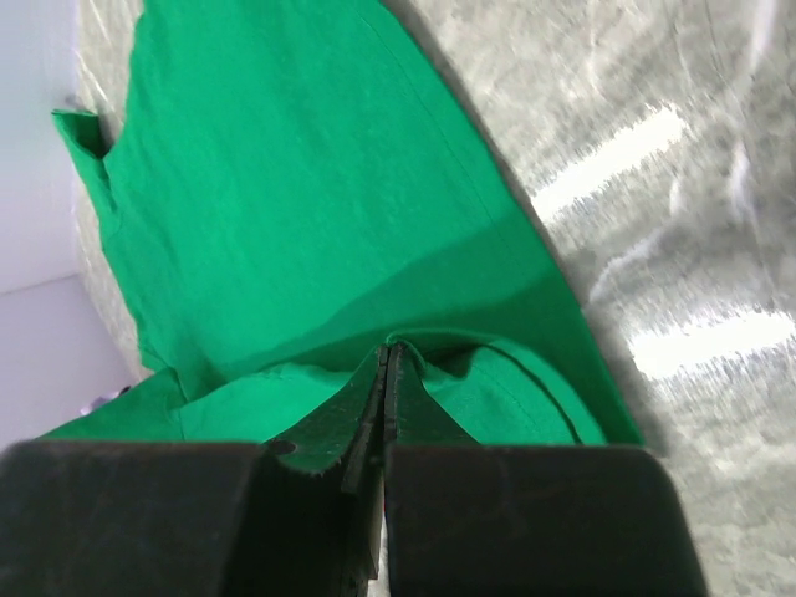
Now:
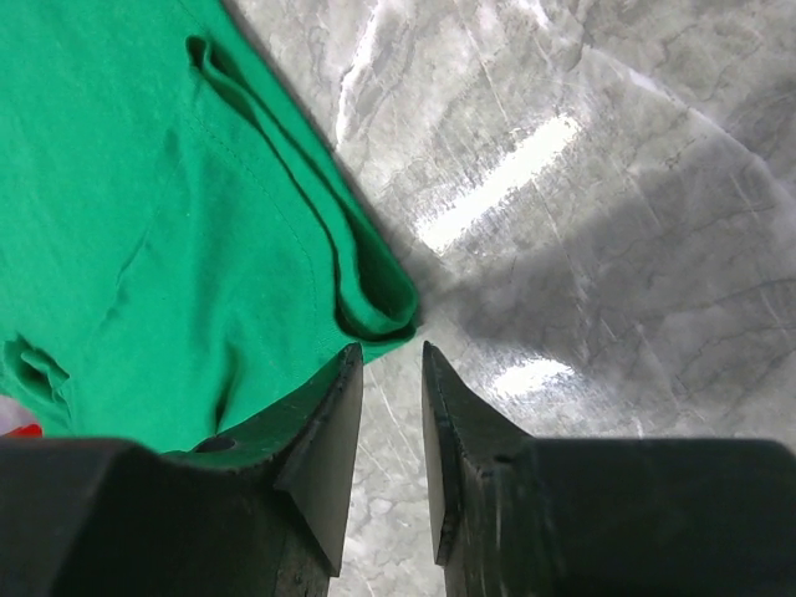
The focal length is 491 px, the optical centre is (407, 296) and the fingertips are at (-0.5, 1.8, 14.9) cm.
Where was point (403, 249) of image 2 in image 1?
[637, 400]
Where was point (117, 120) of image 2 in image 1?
[345, 212]
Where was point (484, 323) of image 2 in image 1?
[706, 482]
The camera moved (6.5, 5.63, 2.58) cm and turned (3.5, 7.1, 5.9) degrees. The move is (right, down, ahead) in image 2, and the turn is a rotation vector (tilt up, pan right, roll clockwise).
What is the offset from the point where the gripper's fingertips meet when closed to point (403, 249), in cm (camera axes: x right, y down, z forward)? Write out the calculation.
In image 1: (637, 400)
Lens distortion: small
With the camera's turn undone = (637, 400) rotated by (-3.5, -7.1, -5.9) degrees = (579, 405)
Disparity in x = 579 − 403 = 176 px
Pixels from centre = 579 − 407 = 172 px
Depth = (focal length × move right − pixels from centre × move ahead) ÷ disparity = (491 × 6.5 − 172 × 2.58) ÷ 176 = (3191.5 − 443.76) ÷ 176 = 2747.74 ÷ 176 = 15.6 cm
Right of the camera = (x − centre x) × depth ÷ focal length = (403 − 407) × 15.6 ÷ 491 = -0.1 cm
Down from the camera = (y − centre y) × depth ÷ focal length = (249 − 296) × 15.6 ÷ 491 = -1.5 cm
Offset = (right, down, depth) − fingertips = (-0.1, -1.5, 15.6) − (-0.5, 1.8, 14.9) = (0.4, -3.3, 0.7) cm
Would closing now pinch that exact spot? no
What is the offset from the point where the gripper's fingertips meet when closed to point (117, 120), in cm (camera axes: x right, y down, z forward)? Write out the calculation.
In image 1: (345, 212)
Lens distortion: small
With the camera's turn undone = (345, 212) rotated by (-3.5, -7.1, -5.9) degrees = (276, 251)
Disparity in x = 276 − 117 = 159 px
Pixels from centre = 276 − 407 = -131 px
Depth = (focal length × move right − pixels from centre × move ahead) ÷ disparity = (491 × 6.5 − (-131) × 2.58) ÷ 159 = (3191.5 − (-337.98)) ÷ 159 = 3529.48 ÷ 159 = 22.2 cm
Right of the camera ≈ -13.3 cm
Down from the camera ≈ -8.1 cm
Offset = (right, down, depth) − fingertips = (-13.3, -8.1, 22.2) − (-0.5, 1.8, 14.9) = (-12.8, -9.9, 7.3) cm
Would closing now pinch that exact spot? no
